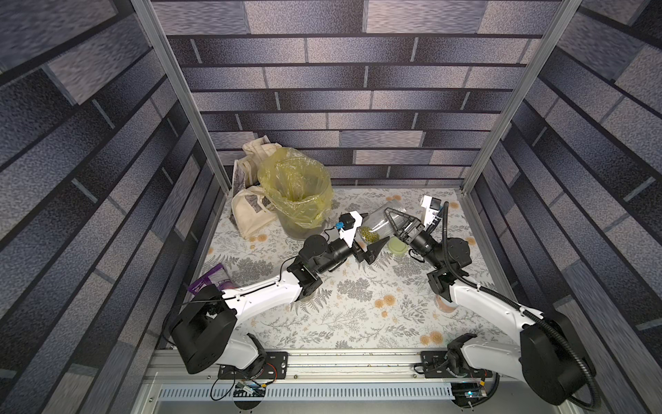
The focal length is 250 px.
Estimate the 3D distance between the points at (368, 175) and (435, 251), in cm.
67.2
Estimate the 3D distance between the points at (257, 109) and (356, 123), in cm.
39.4
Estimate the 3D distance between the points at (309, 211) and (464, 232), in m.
0.69
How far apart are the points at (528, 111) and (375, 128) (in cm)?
53.5
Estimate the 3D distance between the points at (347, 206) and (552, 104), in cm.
79.1
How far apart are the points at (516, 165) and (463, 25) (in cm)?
51.6
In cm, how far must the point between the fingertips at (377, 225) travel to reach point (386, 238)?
5.3
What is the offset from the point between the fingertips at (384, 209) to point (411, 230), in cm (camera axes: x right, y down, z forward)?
5.3, 5.3, -6.2
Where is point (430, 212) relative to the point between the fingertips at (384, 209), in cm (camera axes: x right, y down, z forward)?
11.6, 0.9, -1.9
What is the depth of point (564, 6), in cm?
70.2
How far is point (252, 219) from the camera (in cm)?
103.0
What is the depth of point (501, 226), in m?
1.02
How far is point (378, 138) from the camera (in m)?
1.08
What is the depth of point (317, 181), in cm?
98.7
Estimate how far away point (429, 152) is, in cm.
112.9
